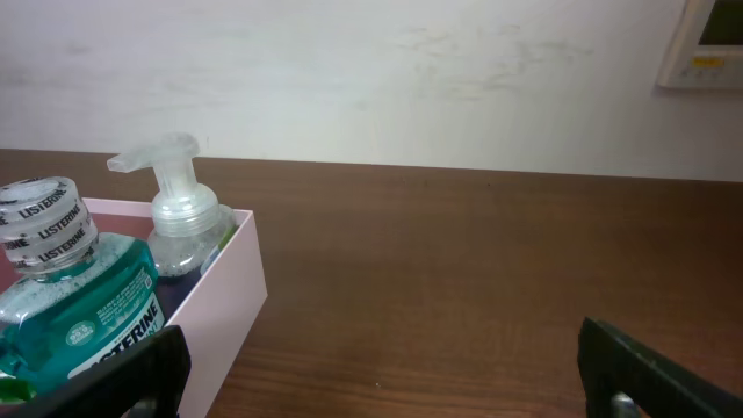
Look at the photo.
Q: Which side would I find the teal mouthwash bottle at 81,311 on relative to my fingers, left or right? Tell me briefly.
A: It's left for the teal mouthwash bottle at 81,311.
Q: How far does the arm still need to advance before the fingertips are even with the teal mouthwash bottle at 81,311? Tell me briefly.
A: Looks like 6.0 cm.
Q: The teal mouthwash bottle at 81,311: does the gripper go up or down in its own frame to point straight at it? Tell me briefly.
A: It's down.
